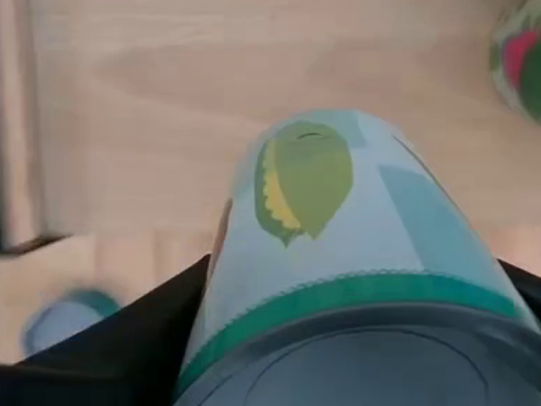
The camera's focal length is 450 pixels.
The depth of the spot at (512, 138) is seven inches.
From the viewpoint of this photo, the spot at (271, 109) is eight inches away.
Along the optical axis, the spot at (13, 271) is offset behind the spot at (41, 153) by seven inches.
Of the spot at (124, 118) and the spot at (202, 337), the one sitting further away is the spot at (124, 118).
